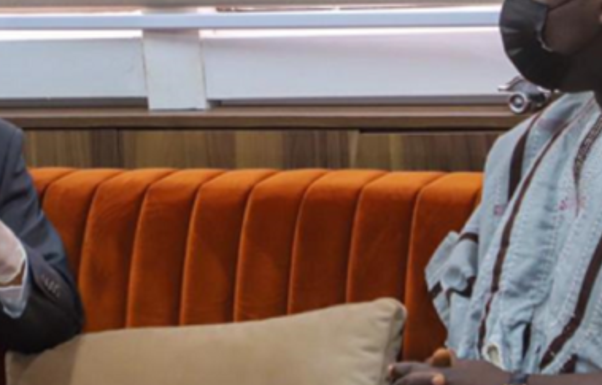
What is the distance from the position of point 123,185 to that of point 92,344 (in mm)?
363

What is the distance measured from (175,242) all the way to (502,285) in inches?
35.1

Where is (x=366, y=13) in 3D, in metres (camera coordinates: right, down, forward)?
(0.14, -0.39, 3.61)

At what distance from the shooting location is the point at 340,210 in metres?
3.05

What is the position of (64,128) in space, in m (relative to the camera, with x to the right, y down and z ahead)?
(-0.55, -0.15, 3.82)

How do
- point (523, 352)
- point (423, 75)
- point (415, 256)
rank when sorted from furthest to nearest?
point (423, 75) > point (415, 256) > point (523, 352)

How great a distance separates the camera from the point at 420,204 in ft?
9.82

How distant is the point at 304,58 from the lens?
3716mm

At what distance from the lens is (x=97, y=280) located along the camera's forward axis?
318 centimetres

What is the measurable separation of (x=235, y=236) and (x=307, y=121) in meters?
0.54

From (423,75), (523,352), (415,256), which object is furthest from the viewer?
(423,75)

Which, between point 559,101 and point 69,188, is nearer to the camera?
point 559,101

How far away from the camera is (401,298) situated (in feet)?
9.85

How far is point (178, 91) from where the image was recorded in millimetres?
3808

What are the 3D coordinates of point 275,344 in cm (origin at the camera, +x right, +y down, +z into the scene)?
(-4, 27, 290)

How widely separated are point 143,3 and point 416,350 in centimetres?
125

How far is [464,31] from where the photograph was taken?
141 inches

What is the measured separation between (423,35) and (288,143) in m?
0.38

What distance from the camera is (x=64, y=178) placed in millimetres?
3293

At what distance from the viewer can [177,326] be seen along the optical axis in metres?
3.09

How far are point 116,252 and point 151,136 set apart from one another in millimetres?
626

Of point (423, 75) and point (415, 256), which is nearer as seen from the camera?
point (415, 256)

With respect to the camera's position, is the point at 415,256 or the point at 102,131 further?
the point at 102,131
